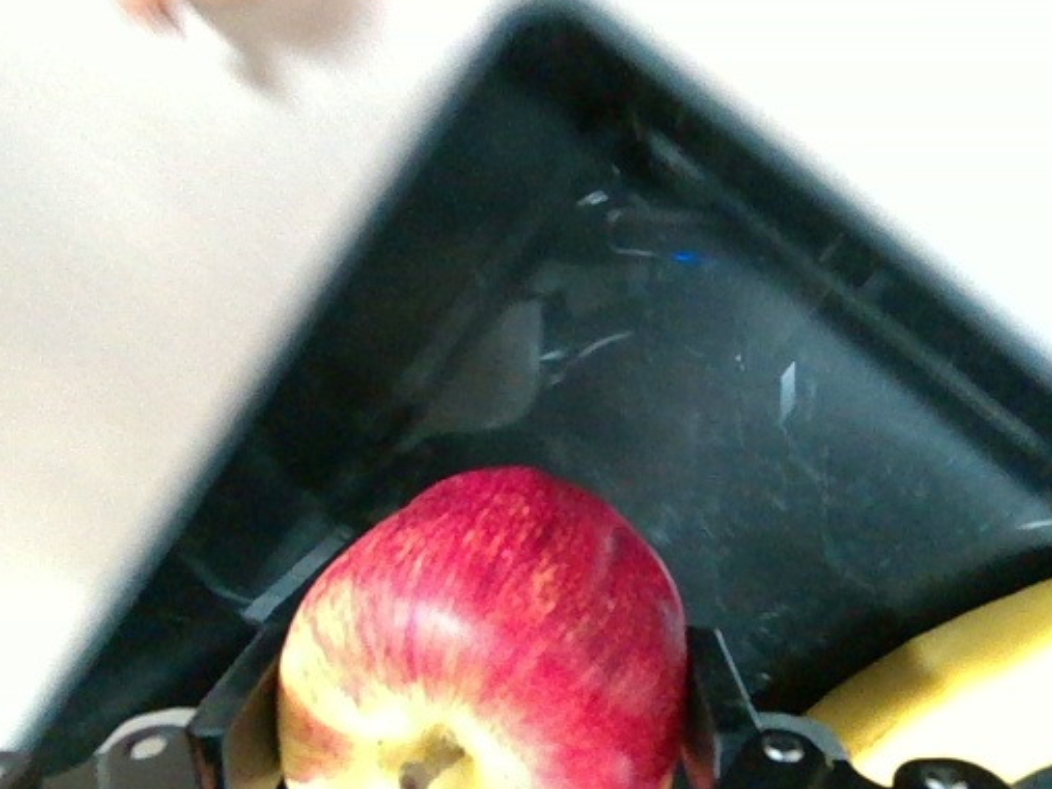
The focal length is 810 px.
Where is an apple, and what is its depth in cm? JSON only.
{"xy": [480, 698], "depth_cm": 11.3}
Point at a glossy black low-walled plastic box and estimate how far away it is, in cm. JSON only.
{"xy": [600, 287], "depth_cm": 24.0}
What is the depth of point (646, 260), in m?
0.24
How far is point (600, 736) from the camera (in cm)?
11.2
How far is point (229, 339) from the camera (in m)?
0.27
